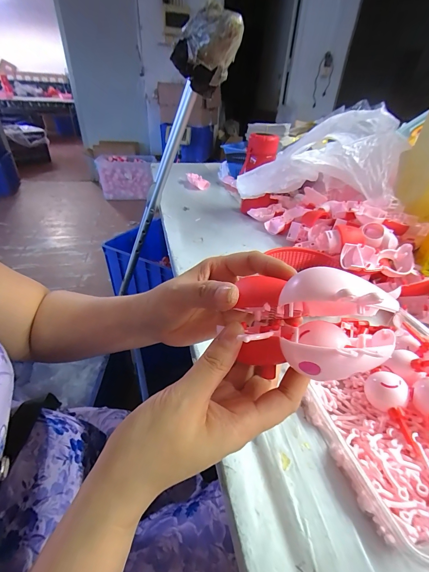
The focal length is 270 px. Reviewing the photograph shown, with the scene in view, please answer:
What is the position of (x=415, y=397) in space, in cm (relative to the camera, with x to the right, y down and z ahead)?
(17.3, 9.6, 23.5)

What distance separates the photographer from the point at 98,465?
15.6 centimetres

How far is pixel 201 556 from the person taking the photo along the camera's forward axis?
23.0 centimetres

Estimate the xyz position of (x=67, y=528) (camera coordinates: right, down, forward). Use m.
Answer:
(-0.082, 0.135, 0.152)

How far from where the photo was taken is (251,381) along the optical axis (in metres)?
0.208

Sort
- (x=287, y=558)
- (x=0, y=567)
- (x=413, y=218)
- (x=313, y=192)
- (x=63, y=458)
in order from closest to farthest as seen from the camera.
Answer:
(x=287, y=558) < (x=0, y=567) < (x=63, y=458) < (x=413, y=218) < (x=313, y=192)

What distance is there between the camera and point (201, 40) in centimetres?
43.4

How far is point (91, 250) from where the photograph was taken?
2130 millimetres

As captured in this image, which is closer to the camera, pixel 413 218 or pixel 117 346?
pixel 117 346

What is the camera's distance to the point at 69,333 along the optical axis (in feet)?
1.032

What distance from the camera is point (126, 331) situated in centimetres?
27.4

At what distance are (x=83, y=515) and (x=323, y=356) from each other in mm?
157

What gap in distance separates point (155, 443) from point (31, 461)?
0.232 m

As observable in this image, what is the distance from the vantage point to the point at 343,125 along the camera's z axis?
0.558 m

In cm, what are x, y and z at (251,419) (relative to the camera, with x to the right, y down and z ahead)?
(2.2, 8.0, 16.4)

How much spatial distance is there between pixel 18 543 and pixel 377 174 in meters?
0.685

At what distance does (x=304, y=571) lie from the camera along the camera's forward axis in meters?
0.175

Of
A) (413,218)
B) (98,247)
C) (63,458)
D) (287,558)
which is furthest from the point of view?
(98,247)

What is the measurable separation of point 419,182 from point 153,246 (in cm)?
105.8

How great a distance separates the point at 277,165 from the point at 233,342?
445mm

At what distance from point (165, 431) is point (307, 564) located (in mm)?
137

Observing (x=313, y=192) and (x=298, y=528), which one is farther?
(x=313, y=192)
